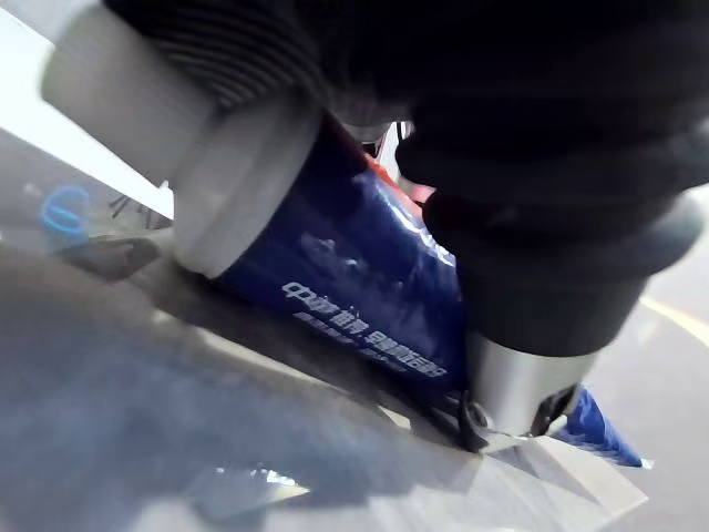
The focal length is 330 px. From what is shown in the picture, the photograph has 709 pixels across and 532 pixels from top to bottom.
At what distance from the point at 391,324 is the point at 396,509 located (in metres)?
0.052

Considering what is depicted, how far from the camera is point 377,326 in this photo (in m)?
0.087

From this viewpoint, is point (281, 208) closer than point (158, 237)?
Yes

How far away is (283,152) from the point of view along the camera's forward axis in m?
0.068

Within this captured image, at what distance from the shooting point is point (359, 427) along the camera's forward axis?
0.097m

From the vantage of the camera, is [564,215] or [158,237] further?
[158,237]

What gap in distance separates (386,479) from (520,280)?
0.218 feet

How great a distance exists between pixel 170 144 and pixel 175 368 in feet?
0.156

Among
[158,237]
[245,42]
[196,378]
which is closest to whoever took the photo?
[245,42]

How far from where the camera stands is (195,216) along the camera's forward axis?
0.073m

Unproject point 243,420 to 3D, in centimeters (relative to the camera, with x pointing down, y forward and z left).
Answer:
(3.4, 8.0, 2.9)

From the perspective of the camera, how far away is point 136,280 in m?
0.089

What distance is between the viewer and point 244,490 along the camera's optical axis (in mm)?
67

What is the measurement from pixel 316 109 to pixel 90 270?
0.221 ft

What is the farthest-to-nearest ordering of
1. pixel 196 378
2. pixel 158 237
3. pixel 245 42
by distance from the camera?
pixel 158 237
pixel 196 378
pixel 245 42

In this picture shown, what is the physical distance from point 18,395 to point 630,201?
11.9cm

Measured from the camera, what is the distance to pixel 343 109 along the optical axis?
6.7 cm

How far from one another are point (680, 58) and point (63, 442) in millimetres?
153

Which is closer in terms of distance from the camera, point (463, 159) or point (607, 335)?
point (463, 159)

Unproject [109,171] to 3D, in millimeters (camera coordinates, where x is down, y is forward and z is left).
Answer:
(-40, 126, 96)

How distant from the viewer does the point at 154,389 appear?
6.8cm

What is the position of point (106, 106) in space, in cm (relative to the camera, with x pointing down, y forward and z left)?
(-3.1, 6.1, 4.7)

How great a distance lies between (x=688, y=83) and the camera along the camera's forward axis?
6.9 cm
